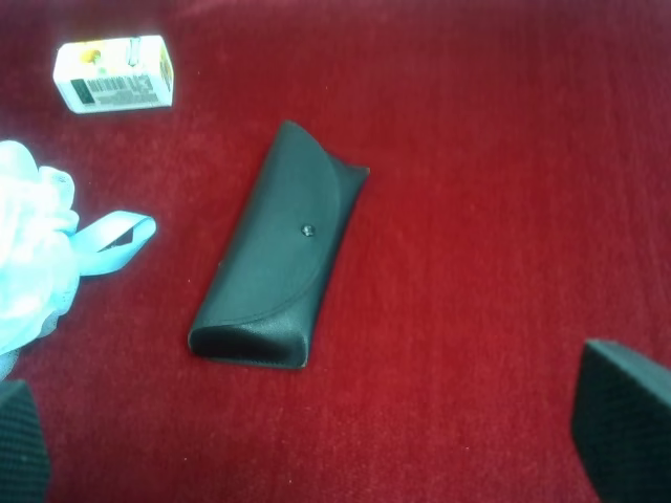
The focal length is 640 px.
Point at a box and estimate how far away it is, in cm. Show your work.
Position in the image: (113, 73)
Edge pixels: (54, 79), (172, 70)
Size in the image = sqrt((172 - 54)^2 + (79 - 70)^2) = 118 px
True size: about 8.4 cm
Depth = focal length * true size / size in the image = 640 * 8.4 / 118 = 45.6 cm
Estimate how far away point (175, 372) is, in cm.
38.5
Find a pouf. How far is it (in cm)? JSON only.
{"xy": [31, 253], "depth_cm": 34.7}
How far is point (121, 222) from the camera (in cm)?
41.8
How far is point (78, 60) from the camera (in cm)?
47.3
